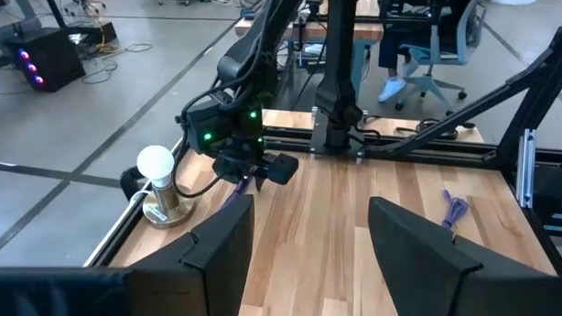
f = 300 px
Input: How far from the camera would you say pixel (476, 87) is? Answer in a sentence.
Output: Pixel (476, 87) lies at roughly 2.55 metres from the camera.
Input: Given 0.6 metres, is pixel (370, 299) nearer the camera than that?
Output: yes
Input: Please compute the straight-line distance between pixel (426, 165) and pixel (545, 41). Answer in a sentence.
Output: A string stretched from pixel (426, 165) to pixel (545, 41) would measure 4.07 metres.
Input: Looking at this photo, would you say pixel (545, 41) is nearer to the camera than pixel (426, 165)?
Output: no
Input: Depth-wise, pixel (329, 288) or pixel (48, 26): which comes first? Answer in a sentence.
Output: Between pixel (329, 288) and pixel (48, 26), the one more in the foreground is pixel (329, 288).
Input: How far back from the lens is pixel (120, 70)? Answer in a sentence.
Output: Pixel (120, 70) is at a depth of 3.64 metres.
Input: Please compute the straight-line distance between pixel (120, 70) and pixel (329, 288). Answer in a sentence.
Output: Between pixel (120, 70) and pixel (329, 288), the distance is 3.98 metres.
